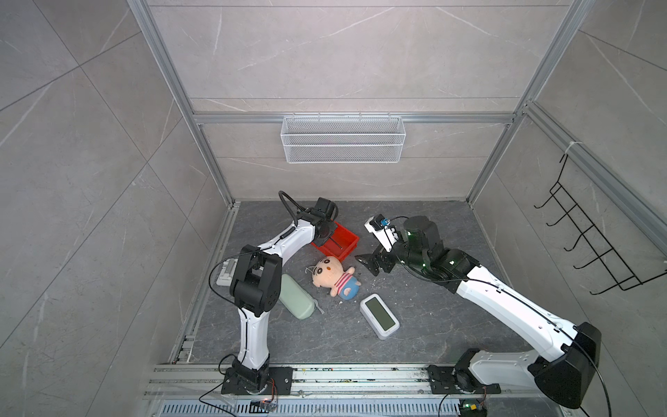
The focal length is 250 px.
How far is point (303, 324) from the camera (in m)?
0.861
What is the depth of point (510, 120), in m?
0.948
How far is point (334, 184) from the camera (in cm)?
120.5
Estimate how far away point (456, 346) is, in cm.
82.1
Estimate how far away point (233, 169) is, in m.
1.127
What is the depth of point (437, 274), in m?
0.522
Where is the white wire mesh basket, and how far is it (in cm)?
(373, 142), 90.4 cm
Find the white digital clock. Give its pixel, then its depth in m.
(384, 323), 0.817 m
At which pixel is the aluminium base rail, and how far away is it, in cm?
(174, 390), 74.0 cm
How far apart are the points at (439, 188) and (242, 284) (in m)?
1.016
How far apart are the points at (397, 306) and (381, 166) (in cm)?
58.6
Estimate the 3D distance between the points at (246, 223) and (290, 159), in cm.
38.4
